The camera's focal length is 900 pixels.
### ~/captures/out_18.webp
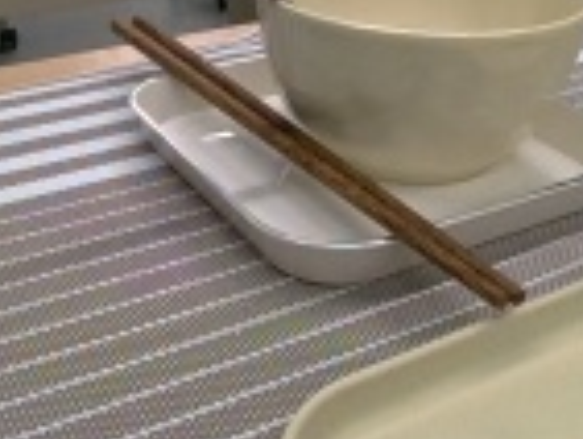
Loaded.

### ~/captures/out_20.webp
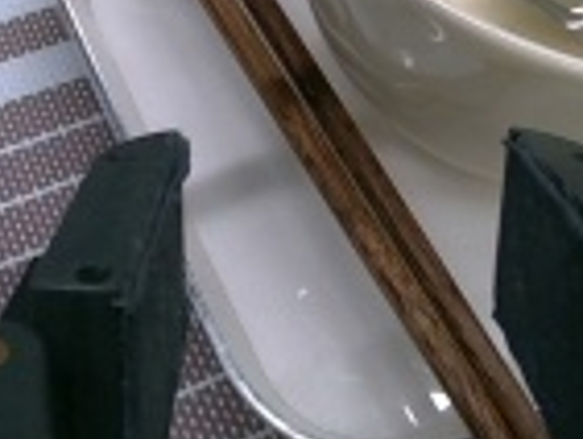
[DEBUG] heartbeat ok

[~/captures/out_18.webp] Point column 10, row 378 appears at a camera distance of 23.2 centimeters.
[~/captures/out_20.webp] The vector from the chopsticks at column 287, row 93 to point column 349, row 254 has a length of 3.4 centimeters.
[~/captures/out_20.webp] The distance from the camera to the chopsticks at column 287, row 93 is 17.3 centimeters.
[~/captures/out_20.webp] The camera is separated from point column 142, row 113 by 19.2 centimeters.
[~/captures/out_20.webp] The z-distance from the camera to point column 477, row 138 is 15.6 centimeters.
